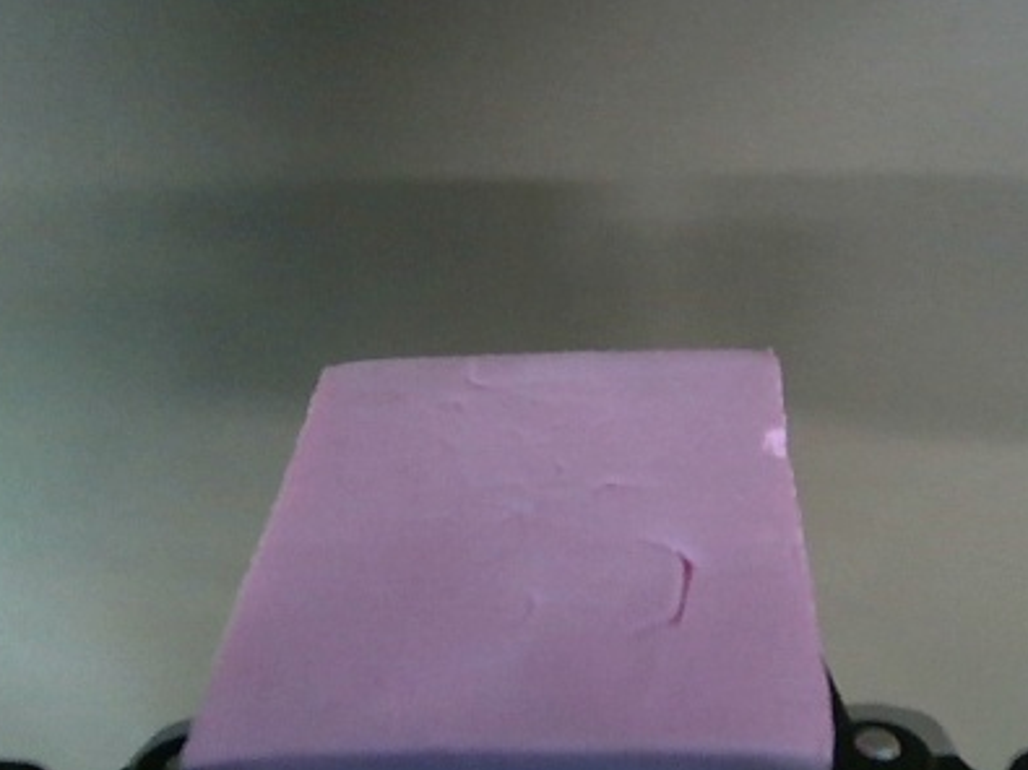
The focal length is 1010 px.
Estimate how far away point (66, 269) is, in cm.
24.5
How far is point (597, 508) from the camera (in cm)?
11.7
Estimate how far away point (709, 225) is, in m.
0.212
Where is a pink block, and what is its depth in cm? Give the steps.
Pixel: (519, 643)
Edge pixels: (232, 621), (815, 621)
Size in pixels = 815 − 232 = 583 px
True size ≈ 6.1 cm
Depth = focal length × true size ÷ size in pixels = 1010 × 6.1 ÷ 583 = 10.6 cm
